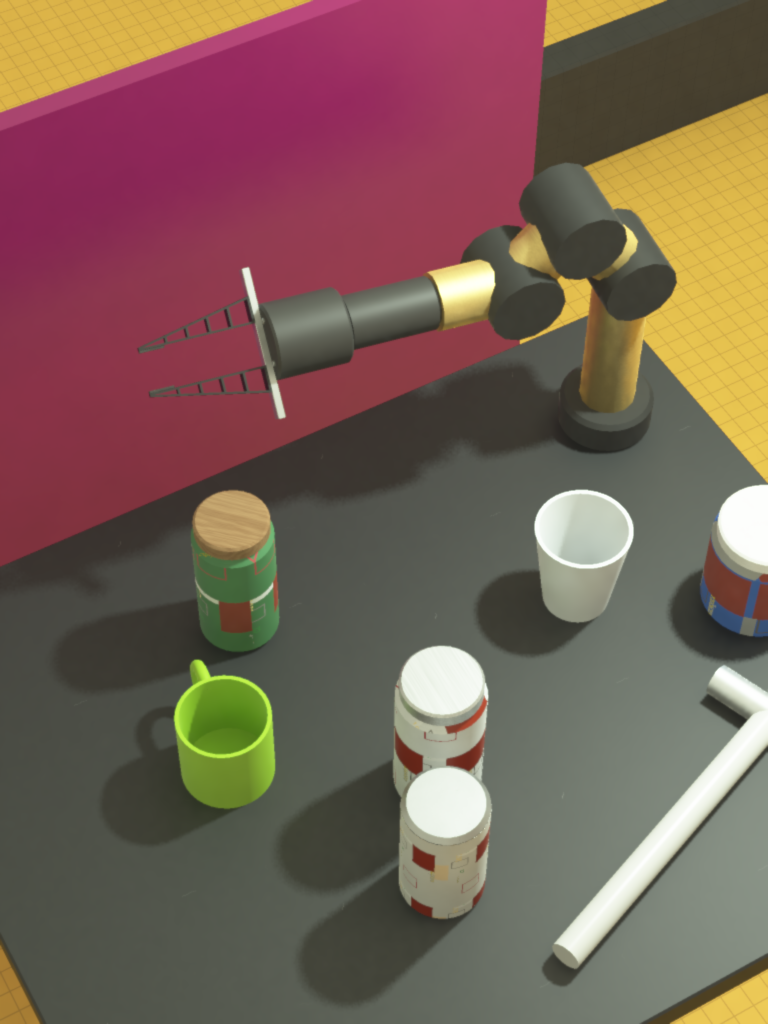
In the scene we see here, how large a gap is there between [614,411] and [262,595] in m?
0.379

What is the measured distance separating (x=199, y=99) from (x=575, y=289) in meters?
1.349

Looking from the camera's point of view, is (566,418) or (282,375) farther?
(566,418)

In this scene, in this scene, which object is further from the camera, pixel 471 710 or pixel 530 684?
pixel 530 684

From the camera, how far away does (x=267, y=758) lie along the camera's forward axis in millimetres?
1688

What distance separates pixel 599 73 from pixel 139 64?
4.745 feet

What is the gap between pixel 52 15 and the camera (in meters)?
3.456

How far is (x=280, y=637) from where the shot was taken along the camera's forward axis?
1.809 m

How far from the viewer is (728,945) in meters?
1.638

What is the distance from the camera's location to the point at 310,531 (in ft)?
6.159

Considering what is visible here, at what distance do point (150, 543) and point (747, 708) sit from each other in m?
0.526

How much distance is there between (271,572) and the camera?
68.43 inches

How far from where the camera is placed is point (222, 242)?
6.411ft

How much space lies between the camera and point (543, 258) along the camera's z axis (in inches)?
67.98

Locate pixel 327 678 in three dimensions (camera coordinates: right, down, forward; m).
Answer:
(-0.046, 0.137, 1.784)

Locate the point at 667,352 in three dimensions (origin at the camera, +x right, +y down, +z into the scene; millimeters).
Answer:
(395, -222, 3019)

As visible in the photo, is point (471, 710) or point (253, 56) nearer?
point (471, 710)

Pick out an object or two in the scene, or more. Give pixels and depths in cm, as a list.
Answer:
- jar (439, 714): 159.4 cm
- cup (581, 541): 182.5 cm
